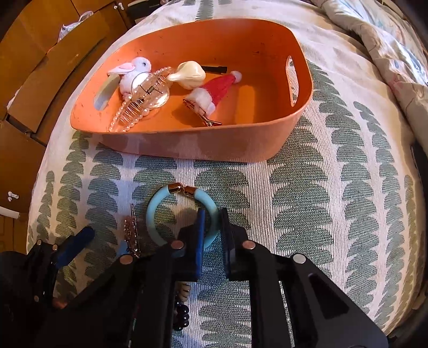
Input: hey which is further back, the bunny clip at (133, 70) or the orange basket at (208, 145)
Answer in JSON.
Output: {"estimate": "bunny clip"}
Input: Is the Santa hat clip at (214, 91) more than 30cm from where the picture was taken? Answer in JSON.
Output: {"estimate": false}
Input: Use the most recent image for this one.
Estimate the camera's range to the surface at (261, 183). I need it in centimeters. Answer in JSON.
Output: {"estimate_cm": 12.1}
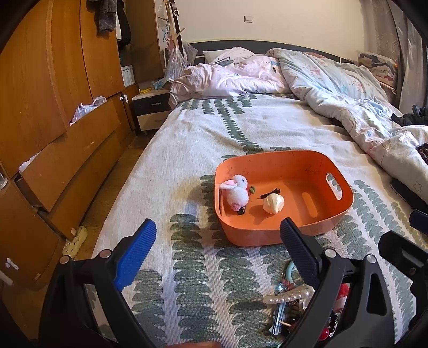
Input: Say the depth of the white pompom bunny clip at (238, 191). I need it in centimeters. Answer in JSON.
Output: {"estimate_cm": 25.6}
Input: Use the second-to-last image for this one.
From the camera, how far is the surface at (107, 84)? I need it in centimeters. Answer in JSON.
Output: {"estimate_cm": 20.1}
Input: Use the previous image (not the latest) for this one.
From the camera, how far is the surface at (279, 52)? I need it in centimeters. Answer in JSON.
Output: {"estimate_cm": 12.1}
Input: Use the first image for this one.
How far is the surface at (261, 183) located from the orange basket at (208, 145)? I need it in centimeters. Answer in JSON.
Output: {"estimate_cm": 5.3}
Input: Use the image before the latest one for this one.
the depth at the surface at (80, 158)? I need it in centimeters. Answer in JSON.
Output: {"estimate_cm": 16.4}
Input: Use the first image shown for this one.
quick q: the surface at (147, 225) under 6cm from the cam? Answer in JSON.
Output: {"estimate": false}
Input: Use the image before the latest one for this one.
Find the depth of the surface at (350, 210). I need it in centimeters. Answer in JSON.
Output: {"estimate_cm": 9.9}
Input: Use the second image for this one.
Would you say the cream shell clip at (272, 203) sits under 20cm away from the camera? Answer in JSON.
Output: {"estimate": false}
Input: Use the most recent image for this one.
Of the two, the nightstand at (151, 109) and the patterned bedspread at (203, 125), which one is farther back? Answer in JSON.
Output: {"estimate": "nightstand"}
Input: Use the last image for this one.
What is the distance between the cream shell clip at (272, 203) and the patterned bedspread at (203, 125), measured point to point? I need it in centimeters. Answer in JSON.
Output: {"estimate_cm": 37.7}
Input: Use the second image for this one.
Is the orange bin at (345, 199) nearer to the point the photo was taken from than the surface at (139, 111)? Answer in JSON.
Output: {"estimate": true}
